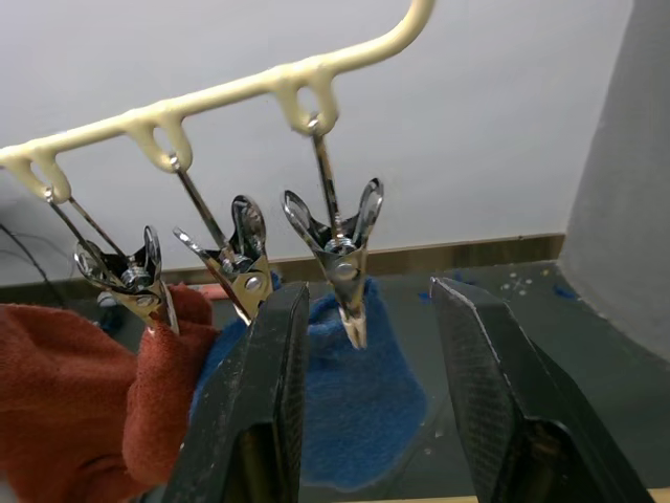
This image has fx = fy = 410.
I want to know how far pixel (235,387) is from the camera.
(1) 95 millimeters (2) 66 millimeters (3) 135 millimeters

2

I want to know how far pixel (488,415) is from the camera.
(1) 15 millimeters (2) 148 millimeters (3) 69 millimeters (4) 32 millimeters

3

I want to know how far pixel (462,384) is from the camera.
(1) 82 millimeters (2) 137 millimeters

1

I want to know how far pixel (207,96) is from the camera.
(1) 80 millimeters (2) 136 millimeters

2

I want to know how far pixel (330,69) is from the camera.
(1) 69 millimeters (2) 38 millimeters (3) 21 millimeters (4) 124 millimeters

4

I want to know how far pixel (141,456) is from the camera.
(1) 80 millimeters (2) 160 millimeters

2

